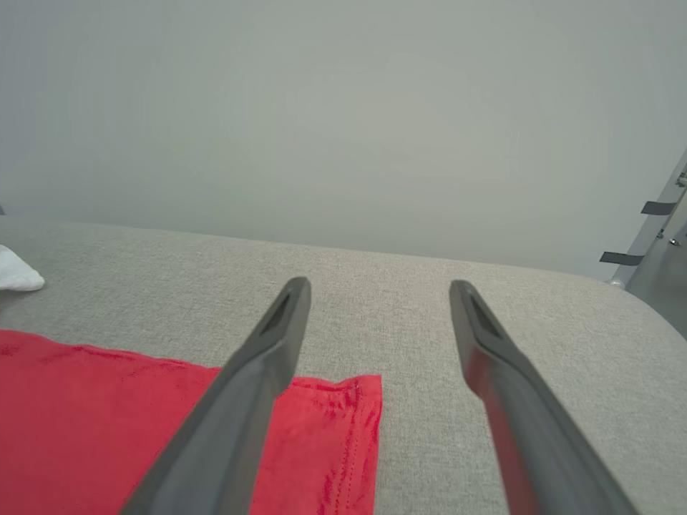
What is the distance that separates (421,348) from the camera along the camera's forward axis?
10.19 inches

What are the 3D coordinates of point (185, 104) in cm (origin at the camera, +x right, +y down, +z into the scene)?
(-23.0, -22.3, 52.2)

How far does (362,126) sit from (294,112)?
0.321 ft

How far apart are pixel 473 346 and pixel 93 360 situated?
246 millimetres

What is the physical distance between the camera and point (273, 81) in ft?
1.572

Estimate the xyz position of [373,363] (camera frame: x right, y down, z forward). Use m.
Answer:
(0.020, 0.074, 0.244)

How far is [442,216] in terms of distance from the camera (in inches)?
21.45

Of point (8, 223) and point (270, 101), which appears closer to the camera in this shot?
point (8, 223)

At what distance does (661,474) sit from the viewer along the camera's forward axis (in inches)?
7.37

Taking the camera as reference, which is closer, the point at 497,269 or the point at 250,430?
the point at 250,430

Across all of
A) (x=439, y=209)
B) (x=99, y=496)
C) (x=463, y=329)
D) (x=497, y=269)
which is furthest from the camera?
(x=439, y=209)

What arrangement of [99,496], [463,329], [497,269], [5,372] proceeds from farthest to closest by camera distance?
[497,269] → [5,372] → [99,496] → [463,329]

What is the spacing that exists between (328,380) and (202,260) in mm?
187

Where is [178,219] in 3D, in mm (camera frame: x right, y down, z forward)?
(-293, -68, 642)

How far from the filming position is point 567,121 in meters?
0.440

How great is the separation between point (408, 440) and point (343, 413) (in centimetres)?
4.0

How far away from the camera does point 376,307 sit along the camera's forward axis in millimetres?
299

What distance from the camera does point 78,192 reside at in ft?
2.149

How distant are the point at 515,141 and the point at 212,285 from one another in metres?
0.423

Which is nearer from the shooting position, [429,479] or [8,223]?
[429,479]

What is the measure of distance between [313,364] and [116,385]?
0.389 ft

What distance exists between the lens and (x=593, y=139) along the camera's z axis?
17.51 inches

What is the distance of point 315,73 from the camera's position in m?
0.464
